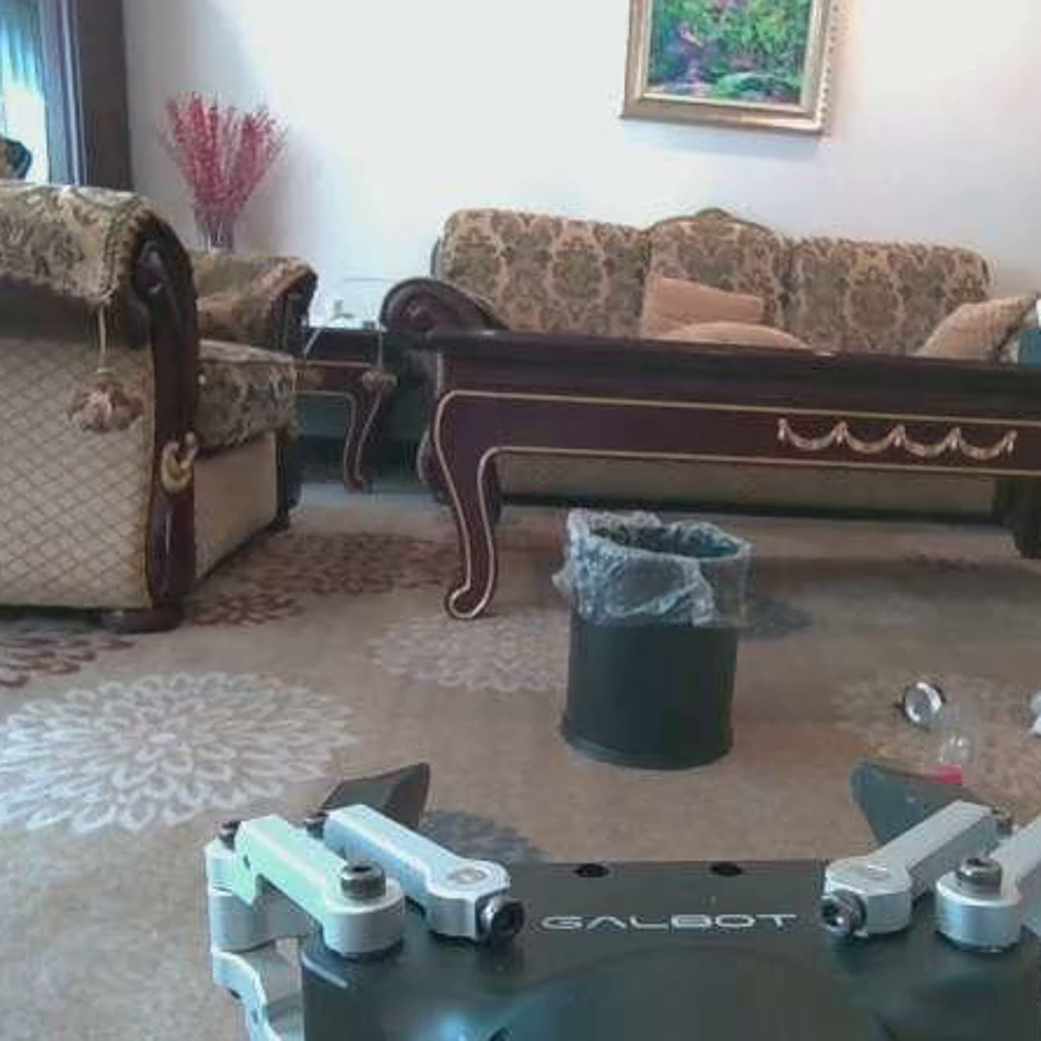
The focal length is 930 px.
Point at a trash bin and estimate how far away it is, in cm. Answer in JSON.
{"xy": [651, 588], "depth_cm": 107.6}
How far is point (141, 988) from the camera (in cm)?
69.9
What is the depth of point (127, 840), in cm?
89.8
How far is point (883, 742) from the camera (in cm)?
124.5
